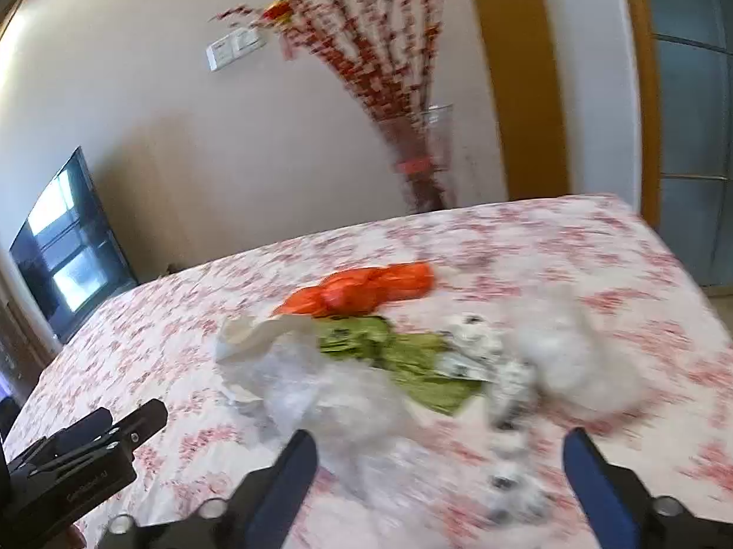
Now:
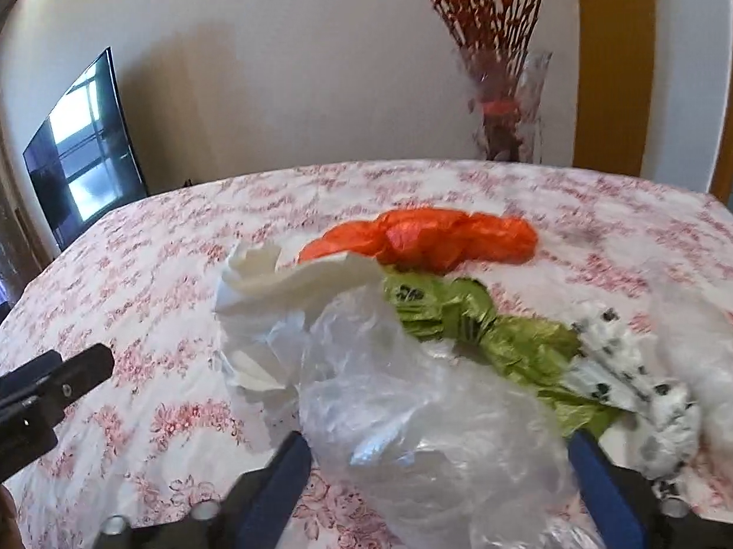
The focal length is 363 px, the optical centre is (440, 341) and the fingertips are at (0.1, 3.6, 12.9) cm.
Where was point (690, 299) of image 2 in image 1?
[548, 292]
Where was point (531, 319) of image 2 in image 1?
[419, 334]
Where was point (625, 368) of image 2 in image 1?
[482, 353]
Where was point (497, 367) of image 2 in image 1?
[393, 368]
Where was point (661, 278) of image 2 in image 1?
[535, 281]
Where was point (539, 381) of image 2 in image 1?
[420, 373]
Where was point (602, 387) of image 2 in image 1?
[462, 368]
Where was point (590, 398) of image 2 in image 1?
[455, 377]
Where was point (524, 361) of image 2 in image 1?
[411, 362]
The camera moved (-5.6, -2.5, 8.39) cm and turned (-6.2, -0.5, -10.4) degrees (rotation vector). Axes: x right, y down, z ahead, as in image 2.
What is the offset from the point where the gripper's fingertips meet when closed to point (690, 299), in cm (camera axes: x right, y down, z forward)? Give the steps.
Match in image 1: (548, 292)
Lens distortion: too large to triangulate
Depth by eye ≈ 16.9 cm
Right of the camera ≈ 14.1 cm
Down from the camera ≈ -2.4 cm
Offset = (right, down, depth) − fingertips = (14.1, -2.4, 16.9) − (0.1, 3.6, 12.9) = (14.0, -6.0, 4.0) cm
Between the fingers? no
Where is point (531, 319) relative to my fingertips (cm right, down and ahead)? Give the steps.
Match in image 1: (419, 334)
Lens distortion: small
With the camera's turn undone = (419, 334) rotated by (6.2, 0.5, 10.4) degrees = (427, 291)
Shift in x = 427 − 531 = -104 px
Pixels from centre = 427 − 440 = -13 px
Depth = (focal length × move right − pixels from centre × move ahead) / shift = (363 × (-5.6) − (-13) × 8.39) / (-104) = (-2032.8 − (-109.07)) / (-104) = -1923.73 / (-104) = 18.5 cm
Right of the camera = (x − centre x) × depth / focal length = (531 − 440) × 18.5 / 363 = 4.6 cm
Down from the camera = (y − centre y) × depth / focal length = (319 − 341) × 18.5 / 363 = -1.1 cm
Offset = (right, down, depth) − fingertips = (4.6, -1.1, 18.5) − (0.1, 3.6, 12.9) = (4.5, -4.7, 5.6) cm
Between the fingers? no
